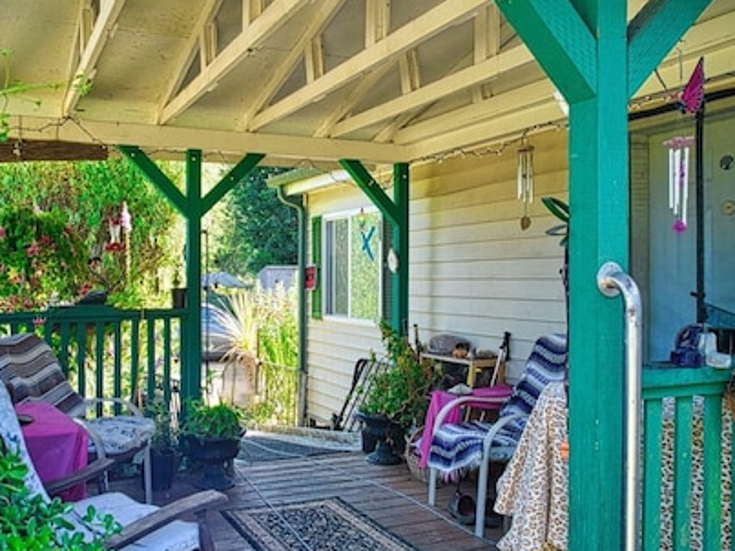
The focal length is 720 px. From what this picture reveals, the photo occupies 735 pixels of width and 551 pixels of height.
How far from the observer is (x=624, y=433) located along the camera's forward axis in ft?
6.04

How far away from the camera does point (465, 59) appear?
4.78 metres

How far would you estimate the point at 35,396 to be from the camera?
378cm

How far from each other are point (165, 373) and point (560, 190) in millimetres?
3051

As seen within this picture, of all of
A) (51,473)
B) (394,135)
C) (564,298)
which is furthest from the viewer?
(394,135)

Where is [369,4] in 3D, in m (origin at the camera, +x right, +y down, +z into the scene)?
(0.00, -1.36, 3.65)

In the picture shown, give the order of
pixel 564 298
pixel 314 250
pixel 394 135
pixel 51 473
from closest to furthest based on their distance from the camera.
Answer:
1. pixel 51 473
2. pixel 564 298
3. pixel 394 135
4. pixel 314 250

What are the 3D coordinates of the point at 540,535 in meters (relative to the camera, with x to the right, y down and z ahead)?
(0.60, 0.91, 2.57)

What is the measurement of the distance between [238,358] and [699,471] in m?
8.67

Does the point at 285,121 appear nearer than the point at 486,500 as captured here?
No

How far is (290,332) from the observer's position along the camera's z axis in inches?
398

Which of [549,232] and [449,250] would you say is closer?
[549,232]

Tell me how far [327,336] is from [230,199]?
28.0ft

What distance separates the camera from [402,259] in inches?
238

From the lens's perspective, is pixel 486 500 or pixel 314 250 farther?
pixel 314 250

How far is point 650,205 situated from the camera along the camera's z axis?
4431mm

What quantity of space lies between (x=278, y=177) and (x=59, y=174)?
2583 millimetres

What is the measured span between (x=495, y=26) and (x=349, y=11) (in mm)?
891

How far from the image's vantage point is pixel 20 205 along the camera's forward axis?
7002 mm

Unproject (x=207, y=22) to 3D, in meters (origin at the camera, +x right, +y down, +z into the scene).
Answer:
(-0.97, -1.52, 4.29)

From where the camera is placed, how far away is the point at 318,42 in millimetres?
4442

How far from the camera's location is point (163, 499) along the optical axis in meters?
4.30

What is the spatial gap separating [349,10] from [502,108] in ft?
3.92
